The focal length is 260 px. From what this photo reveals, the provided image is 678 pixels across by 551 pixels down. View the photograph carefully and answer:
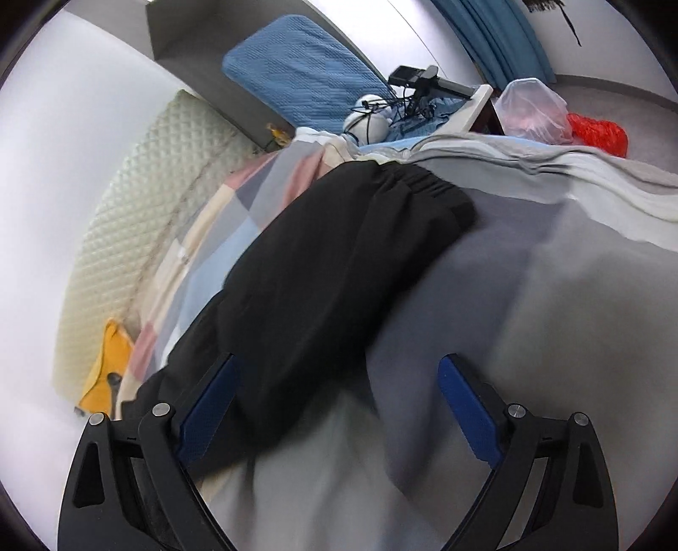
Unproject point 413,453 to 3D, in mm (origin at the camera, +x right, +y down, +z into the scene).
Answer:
(33, 72, 90)

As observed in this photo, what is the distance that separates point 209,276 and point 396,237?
1.307 ft

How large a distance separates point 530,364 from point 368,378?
0.078 m

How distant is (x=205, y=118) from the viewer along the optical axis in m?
0.817

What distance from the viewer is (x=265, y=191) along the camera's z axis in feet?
1.407

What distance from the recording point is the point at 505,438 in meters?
0.054

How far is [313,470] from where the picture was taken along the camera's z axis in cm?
11.2

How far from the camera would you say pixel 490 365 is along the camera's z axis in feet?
0.282

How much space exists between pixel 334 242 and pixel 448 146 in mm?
129

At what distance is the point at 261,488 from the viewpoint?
0.131 meters

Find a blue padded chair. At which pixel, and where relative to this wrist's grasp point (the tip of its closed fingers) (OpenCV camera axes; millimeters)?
[305,72], offset (-91, -656, 452)

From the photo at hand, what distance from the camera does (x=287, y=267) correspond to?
146 millimetres

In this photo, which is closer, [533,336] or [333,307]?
[533,336]

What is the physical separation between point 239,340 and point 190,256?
0.592 m

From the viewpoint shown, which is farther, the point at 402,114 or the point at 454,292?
the point at 402,114

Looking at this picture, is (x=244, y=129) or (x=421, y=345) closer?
(x=421, y=345)

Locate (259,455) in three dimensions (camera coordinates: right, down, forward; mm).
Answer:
(-51, 116, 142)

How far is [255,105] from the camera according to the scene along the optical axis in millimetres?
906
